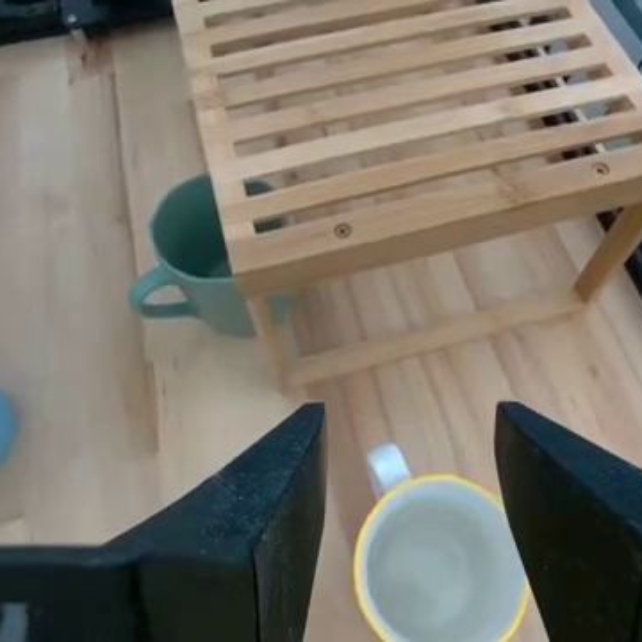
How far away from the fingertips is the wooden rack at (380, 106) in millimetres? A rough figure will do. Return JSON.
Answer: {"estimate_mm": 258}
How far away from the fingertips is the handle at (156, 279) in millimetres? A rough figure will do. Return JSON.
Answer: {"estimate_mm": 307}
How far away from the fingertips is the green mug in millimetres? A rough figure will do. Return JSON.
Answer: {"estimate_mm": 334}
